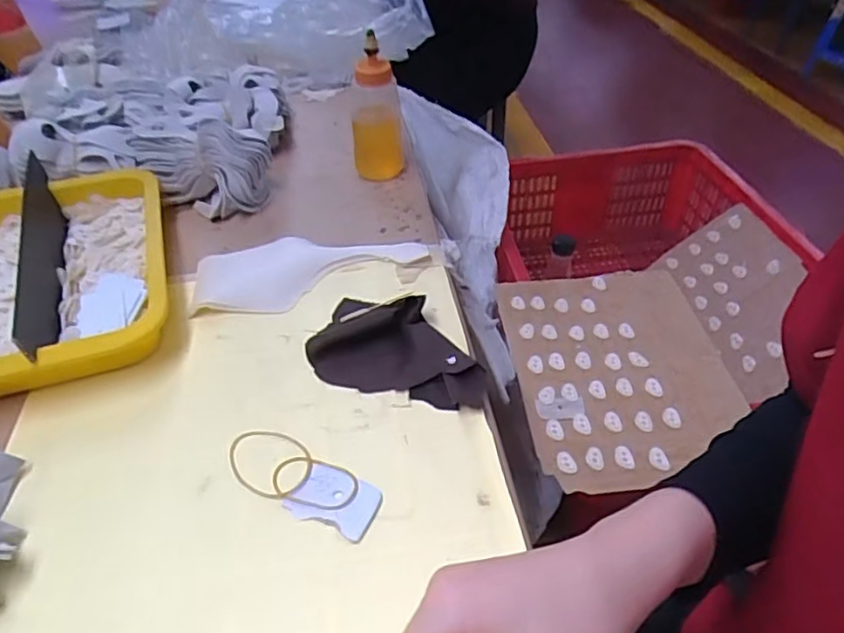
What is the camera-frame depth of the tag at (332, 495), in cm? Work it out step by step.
Edges: (284, 499), (363, 538)
Actual size across the line of sight ≈ 5.3 cm
Size in the image = √((363 − 284)² + (538 − 499)²) = 88 px
Focal length ≈ 620 px
Depth = focal length × actual size / size in the image = 620 × 5.3 / 88 = 37.3 cm
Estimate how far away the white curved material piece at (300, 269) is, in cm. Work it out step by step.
Edges: (191, 304), (428, 246)
Actual size across the line of sight ≈ 21.2 cm
Size in the image = √((428 − 191)² + (304 − 246)²) = 244 px
Depth = focal length × actual size / size in the image = 620 × 21.2 / 244 = 53.9 cm
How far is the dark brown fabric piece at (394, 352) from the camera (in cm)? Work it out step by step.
Edges: (305, 343), (485, 382)
Actual size across the line of sight ≈ 13.6 cm
Size in the image = √((485 − 305)² + (382 − 343)²) = 184 px
Depth = focal length × actual size / size in the image = 620 × 13.6 / 184 = 45.8 cm
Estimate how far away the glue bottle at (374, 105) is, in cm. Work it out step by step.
Edges: (369, 29), (381, 182)
Actual size across the line of sight ≈ 15.7 cm
Size in the image = √((381 − 369)² + (182 − 29)²) = 153 px
Depth = focal length × actual size / size in the image = 620 × 15.7 / 153 = 63.6 cm
